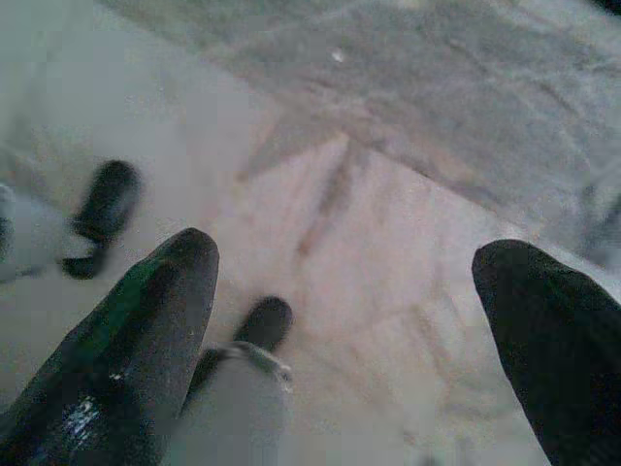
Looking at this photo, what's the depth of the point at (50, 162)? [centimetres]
63.2 centimetres

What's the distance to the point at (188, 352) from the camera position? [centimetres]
8.2 centimetres

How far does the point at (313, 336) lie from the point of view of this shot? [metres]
0.642 metres

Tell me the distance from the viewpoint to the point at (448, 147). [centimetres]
63.4 centimetres

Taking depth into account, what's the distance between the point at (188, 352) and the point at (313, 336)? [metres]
0.580 metres

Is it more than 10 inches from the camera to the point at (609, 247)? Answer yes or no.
yes

